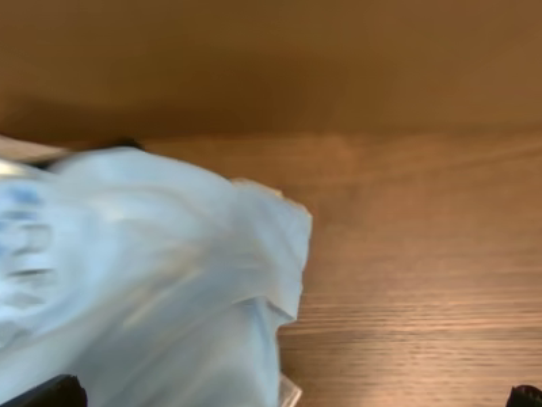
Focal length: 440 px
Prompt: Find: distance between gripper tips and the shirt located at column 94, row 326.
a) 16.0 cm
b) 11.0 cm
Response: b

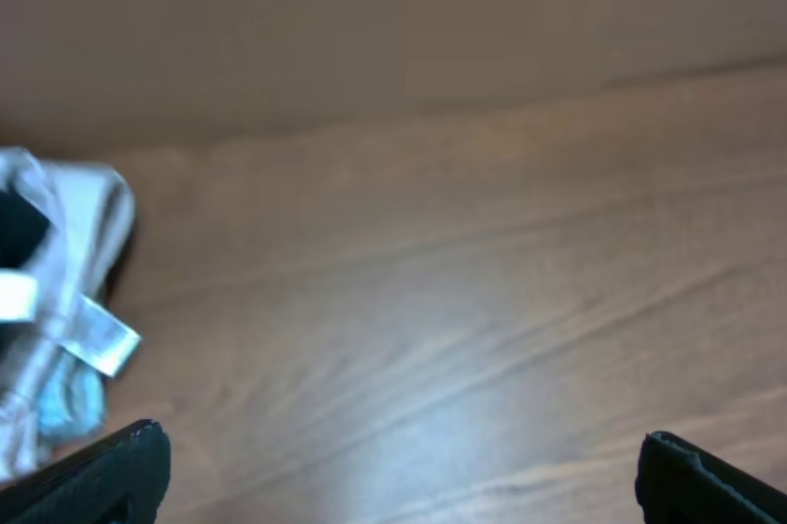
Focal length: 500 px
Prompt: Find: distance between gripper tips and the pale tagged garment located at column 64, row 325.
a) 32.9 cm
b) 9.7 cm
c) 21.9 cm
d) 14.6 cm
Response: a

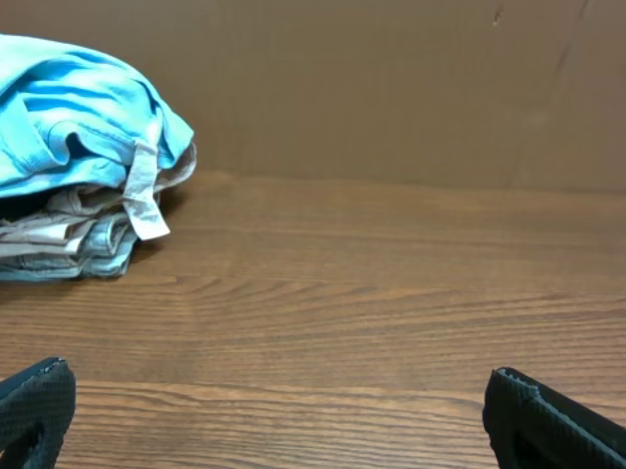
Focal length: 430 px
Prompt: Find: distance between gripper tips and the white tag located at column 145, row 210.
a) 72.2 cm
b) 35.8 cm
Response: b

